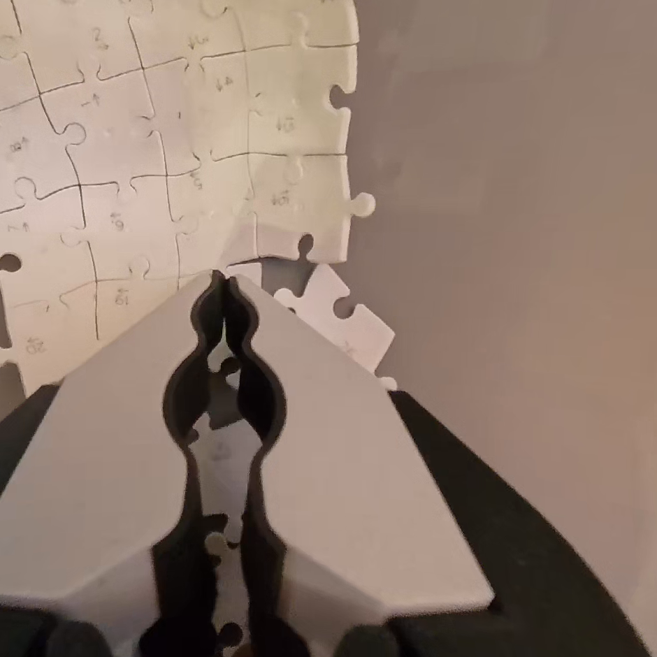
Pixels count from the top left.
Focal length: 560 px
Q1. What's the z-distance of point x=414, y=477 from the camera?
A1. about 3.3 in

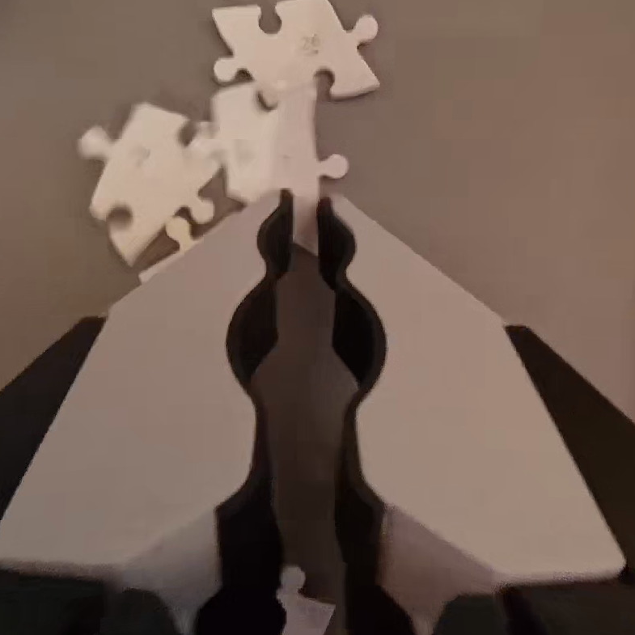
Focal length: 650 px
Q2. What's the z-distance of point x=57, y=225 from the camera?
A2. about 6.2 in

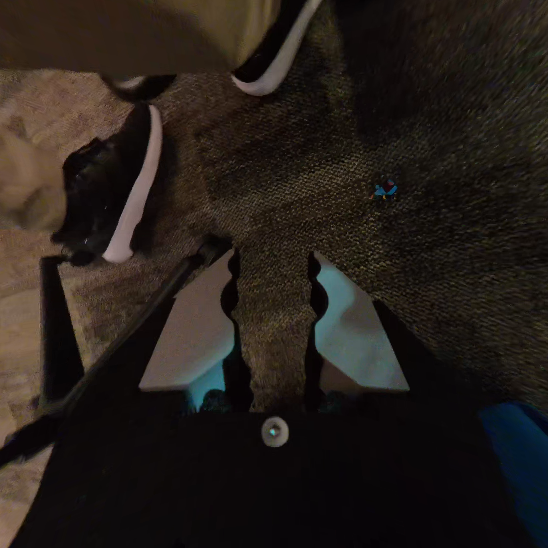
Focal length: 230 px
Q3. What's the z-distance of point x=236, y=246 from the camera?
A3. about 18.6 in

